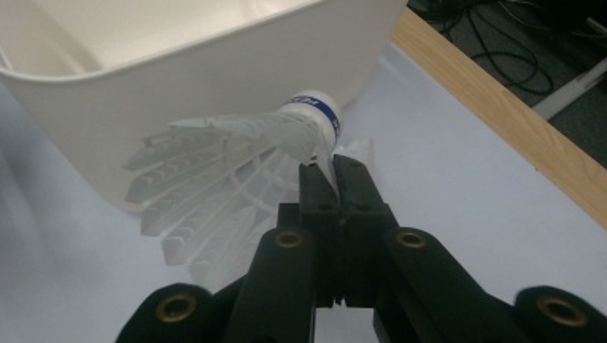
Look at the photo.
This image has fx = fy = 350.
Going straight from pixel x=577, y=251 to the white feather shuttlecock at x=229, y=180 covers 31.1 cm.
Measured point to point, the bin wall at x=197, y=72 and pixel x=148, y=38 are 21.1 cm apart.
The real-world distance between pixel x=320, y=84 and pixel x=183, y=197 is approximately 14.2 cm.
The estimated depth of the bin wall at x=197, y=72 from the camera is 14.9 cm.
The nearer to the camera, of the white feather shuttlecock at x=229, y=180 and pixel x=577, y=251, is the white feather shuttlecock at x=229, y=180.
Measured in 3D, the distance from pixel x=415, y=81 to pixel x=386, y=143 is 9.4 cm.
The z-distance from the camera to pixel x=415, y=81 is 36.3 cm.
